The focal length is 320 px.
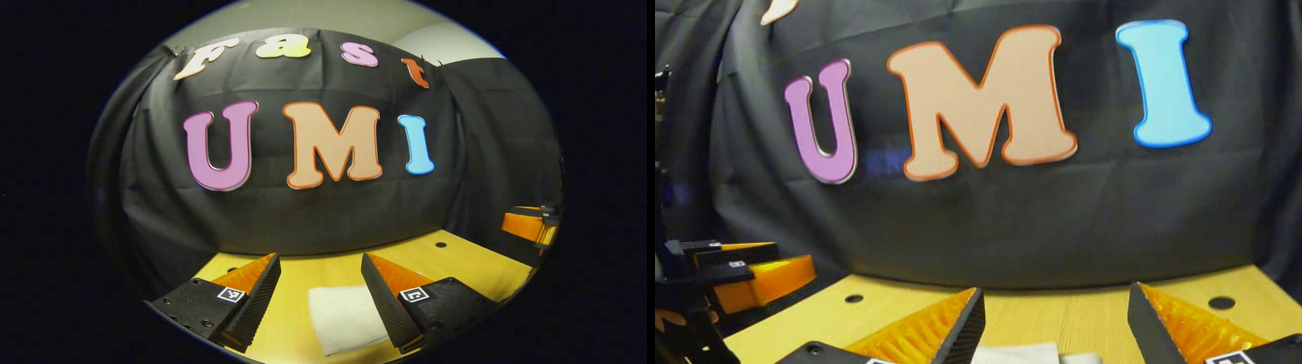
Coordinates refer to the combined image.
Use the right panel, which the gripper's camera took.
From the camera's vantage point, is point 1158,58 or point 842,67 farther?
point 842,67

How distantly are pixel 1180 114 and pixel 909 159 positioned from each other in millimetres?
579

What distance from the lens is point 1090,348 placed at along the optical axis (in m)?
0.42

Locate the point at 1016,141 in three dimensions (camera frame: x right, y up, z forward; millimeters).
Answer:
(73, 89, 594)

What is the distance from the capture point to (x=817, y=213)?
30.44 inches

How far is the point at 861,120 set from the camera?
0.67m

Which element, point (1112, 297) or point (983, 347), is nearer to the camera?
point (983, 347)

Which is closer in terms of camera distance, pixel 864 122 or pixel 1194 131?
pixel 1194 131

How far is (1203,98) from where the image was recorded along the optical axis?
0.47 metres

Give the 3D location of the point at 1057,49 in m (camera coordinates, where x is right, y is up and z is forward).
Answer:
(0.146, 0.299, 0.543)

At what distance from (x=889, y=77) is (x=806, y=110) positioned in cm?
25.6

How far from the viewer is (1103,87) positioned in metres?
0.53

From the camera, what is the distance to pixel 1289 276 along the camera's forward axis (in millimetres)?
428

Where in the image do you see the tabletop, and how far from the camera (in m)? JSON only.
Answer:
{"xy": [1107, 324], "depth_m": 0.475}

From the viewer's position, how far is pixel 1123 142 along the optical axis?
0.54 meters

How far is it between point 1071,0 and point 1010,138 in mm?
366

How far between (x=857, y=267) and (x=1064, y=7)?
926mm

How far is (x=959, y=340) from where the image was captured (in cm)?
10.9
